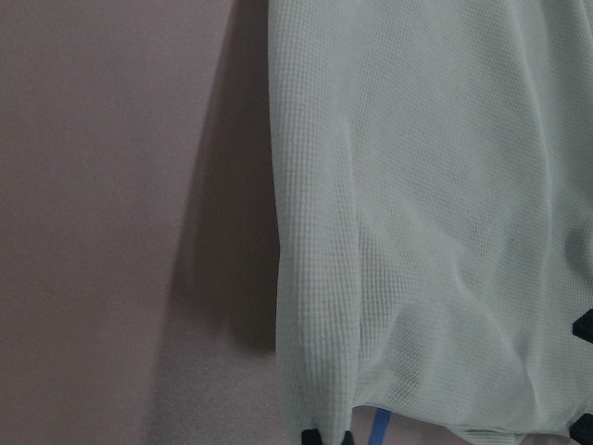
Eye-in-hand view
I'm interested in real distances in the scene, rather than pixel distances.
The direct distance between the spot at (39, 319) and the spot at (187, 385) works out to 0.07 m.
In the real scene, the spot at (140, 302) and the spot at (23, 277) are separated by 0.04 m, point to point.
The spot at (39, 319) appears at a camera distance of 0.16 m.
Measured from the camera, the spot at (124, 368) is 0.18 m away.
The z-distance from the camera to the spot at (187, 385) is 0.19 m.
